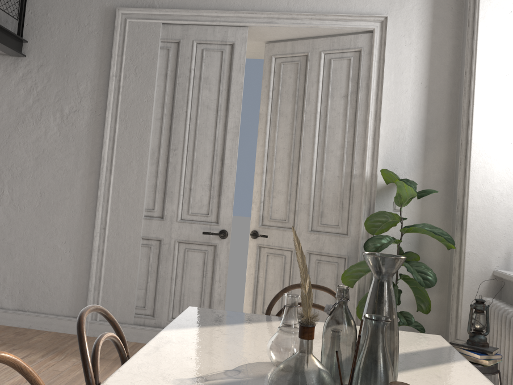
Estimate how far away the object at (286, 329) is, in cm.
156.0
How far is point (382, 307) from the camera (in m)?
1.305
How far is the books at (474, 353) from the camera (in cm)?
278.2
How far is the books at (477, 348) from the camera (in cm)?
278.2
